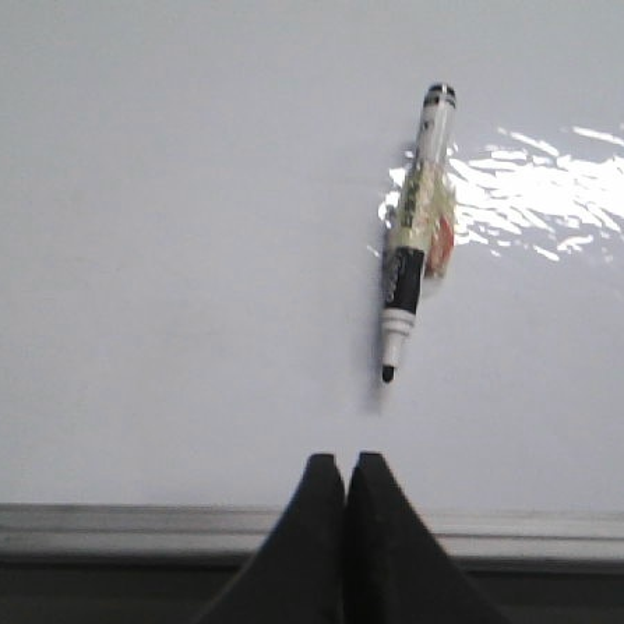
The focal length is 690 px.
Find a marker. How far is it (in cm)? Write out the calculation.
Position in the image: (415, 229)
Edges: (382, 356), (448, 85)
Apparent size = sqrt((448 - 382)^2 + (356 - 85)^2) = 279 px
Physical size ≈ 12.9 cm
Distance = focal length * physical size / apparent size = 690 * 12.9 / 279 = 31.9 cm
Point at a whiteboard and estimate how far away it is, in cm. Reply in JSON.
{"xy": [144, 187], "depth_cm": 32.8}
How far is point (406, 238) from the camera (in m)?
0.296
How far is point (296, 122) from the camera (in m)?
0.342
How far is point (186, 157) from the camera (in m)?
0.334
